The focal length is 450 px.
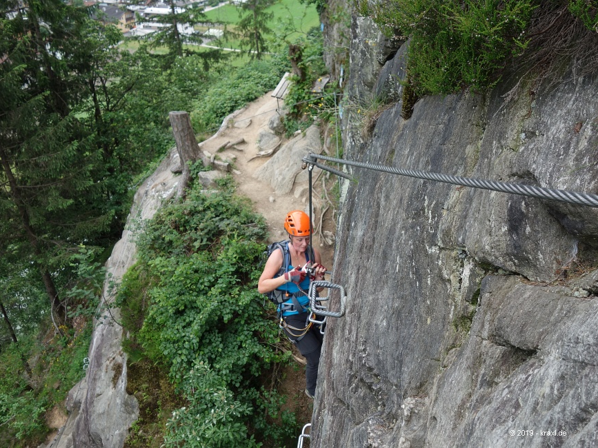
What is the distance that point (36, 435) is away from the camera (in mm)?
12536

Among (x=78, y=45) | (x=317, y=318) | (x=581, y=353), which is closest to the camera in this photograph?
(x=581, y=353)

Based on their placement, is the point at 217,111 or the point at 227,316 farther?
the point at 217,111

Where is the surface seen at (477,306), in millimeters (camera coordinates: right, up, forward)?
(1329, -613, 3282)

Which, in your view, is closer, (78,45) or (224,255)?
(224,255)

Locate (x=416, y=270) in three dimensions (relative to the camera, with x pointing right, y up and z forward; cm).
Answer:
(104, -41, 391)

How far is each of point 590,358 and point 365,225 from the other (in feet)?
9.99

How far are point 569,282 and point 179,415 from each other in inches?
251

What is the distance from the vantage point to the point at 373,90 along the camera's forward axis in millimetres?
6254

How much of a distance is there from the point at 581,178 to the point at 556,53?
1.00 m

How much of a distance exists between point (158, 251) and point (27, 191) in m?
7.04

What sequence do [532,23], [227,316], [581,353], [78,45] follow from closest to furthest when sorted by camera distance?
[581,353], [532,23], [227,316], [78,45]

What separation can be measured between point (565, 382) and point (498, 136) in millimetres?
1927

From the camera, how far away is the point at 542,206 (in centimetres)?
294

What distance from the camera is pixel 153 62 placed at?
19.4m

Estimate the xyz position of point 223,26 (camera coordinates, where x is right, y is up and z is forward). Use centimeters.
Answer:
(-432, 1129, 2562)

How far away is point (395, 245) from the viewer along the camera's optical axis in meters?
4.24

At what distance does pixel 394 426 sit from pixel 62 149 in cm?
1370

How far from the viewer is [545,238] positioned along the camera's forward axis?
2.92m

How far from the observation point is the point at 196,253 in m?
9.07

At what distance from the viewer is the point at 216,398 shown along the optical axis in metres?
7.11

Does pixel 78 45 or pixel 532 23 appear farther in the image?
pixel 78 45

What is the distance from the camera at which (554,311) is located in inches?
101
